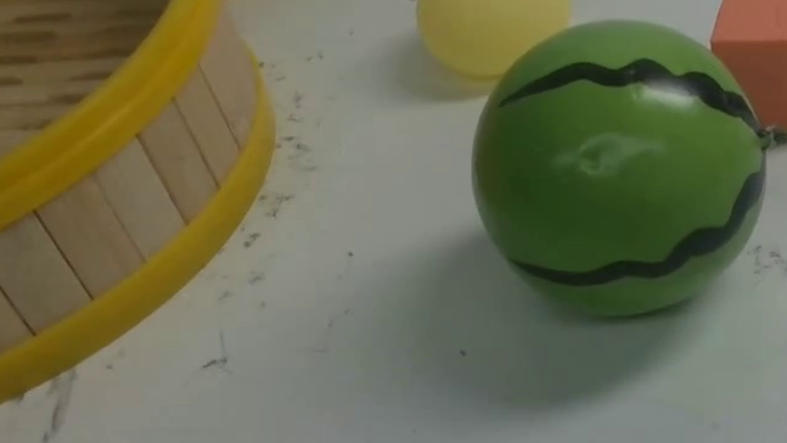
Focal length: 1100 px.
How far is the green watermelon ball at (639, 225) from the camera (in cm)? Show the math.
True size ~ 7.0 cm
Endpoints: (585, 313), (733, 75)
Size in the image = sqrt((733 - 585)**2 + (313 - 75)**2) = 280 px
Distance from the camera = focal length * true size / size in the image = 1100 * 7.0 / 280 = 27.5 cm
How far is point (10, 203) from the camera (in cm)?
29.5
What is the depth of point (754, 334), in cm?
29.2
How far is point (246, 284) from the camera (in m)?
0.34
